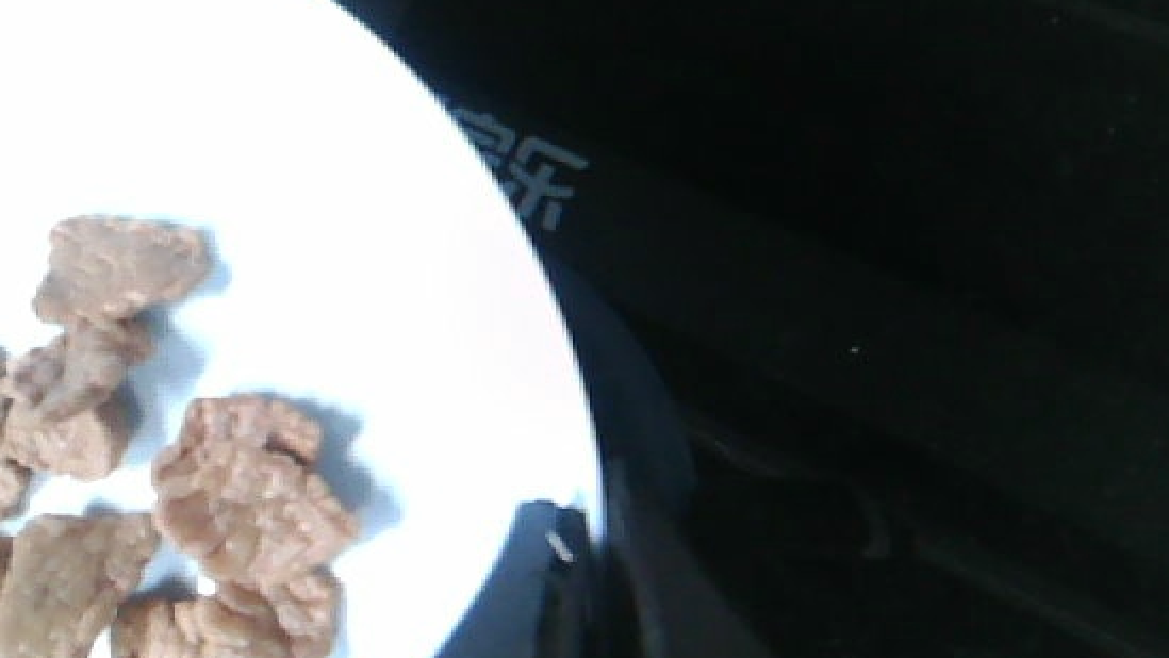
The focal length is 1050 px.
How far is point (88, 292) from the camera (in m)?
0.141
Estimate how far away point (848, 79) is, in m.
0.189
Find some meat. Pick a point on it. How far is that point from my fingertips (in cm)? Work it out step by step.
Where the fingertips would meet: pixel (599, 578), depth ≈ 11.7 cm
Meat: pixel (113, 267), depth ≈ 14.2 cm
Ahead = object depth - fingertip depth = 14.2 - 11.7 = 2.5 cm
Right of the fingertips ≈ -6.5 cm
Down from the fingertips ≈ -3.5 cm
Total distance = √(ahead² + right² + down²) = √(2.5² + (-6.5)² + (-3.5)²) = 7.8 cm
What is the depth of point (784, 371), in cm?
17.9
